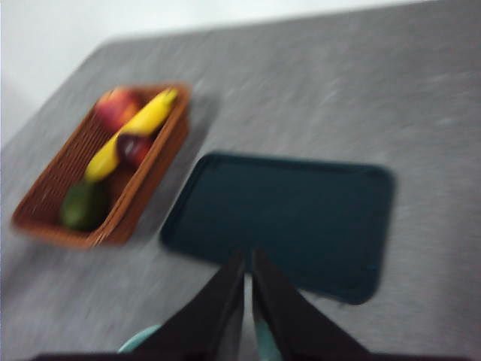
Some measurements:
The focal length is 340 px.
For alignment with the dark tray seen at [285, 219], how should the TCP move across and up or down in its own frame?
Right: 0.045 m, then down: 0.115 m

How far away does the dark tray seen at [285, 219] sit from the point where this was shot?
0.397 m

